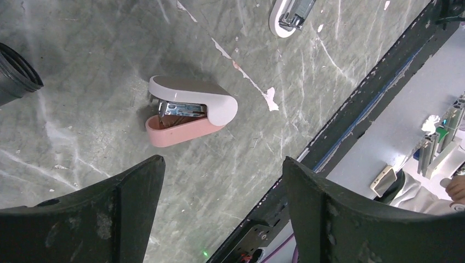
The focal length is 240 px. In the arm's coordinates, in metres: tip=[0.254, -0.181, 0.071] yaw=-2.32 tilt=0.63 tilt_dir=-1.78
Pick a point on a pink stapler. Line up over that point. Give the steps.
Pink stapler: at (197, 106)
Where the gripper would land: (195, 130)
Error right in the picture ≈ 0.004 m
Error up in the picture ≈ 0.018 m
Picture right, in the arm's axes = (cos(yaw), sin(yaw)) = (cos(-2.32), sin(-2.32)) = (-0.681, -0.732)
Picture up, in the arm's axes = (-sin(yaw), cos(yaw)) = (0.732, -0.681)
Move = error right × picture right + error up × picture up = 0.004 × (-0.681, -0.732) + 0.018 × (0.732, -0.681) = (0.010, -0.015) m
Goal = tip + move = (0.254, -0.181) + (0.010, -0.015) = (0.264, -0.196) m
Length of the move = √(0.010² + (-0.015)²) = 0.018 m
Lined up to begin with (within 0.02 m)? 0.018 < 0.02, so yes
